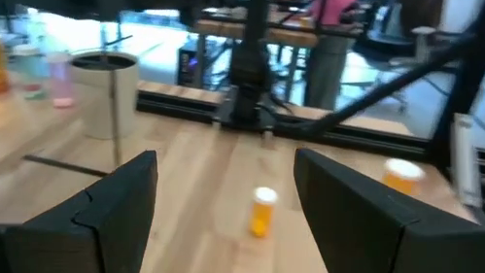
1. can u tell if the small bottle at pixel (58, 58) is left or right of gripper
left
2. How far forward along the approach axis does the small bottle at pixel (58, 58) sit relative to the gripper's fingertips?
~9.6 inches
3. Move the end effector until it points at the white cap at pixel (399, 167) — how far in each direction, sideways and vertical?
11.0 inches to the right, 6.9 inches down
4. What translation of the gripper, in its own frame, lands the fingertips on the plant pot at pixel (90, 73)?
7.2 inches to the left, 2.6 inches down, 15.9 inches forward
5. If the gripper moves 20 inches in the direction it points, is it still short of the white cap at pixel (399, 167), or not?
no
